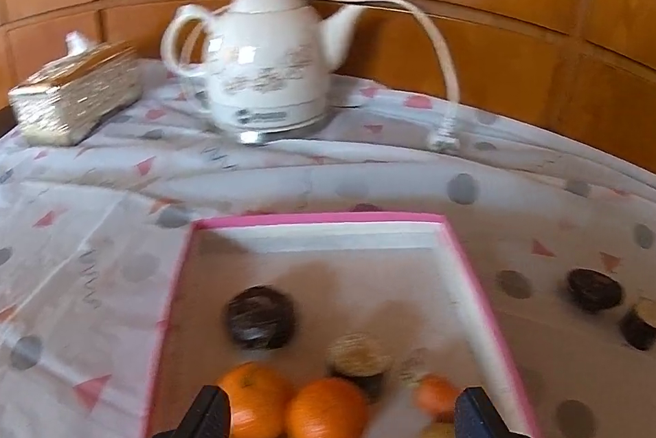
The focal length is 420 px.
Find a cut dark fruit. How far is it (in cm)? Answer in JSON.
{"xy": [360, 357], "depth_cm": 22.1}
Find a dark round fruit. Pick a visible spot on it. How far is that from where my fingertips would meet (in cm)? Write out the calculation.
Where the fingertips would meet: at (340, 390), depth ≈ 13.1 cm
Dark round fruit: at (260, 315), depth ≈ 24.0 cm
Forward = object depth - fingertip depth = 24.0 - 13.1 = 10.9 cm
Right of the fingertips ≈ -4.6 cm
Down from the fingertips ≈ -1.4 cm
Straight-line distance = √(forward² + right² + down²) = √(10.9² + (-4.6)² + (-1.4)²) = 11.9 cm
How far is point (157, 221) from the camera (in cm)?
33.9
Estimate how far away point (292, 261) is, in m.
0.307
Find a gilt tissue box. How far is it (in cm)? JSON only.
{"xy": [77, 101], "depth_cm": 44.1}
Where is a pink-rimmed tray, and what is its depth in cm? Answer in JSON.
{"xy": [475, 290], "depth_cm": 25.8}
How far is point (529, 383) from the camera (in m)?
0.244
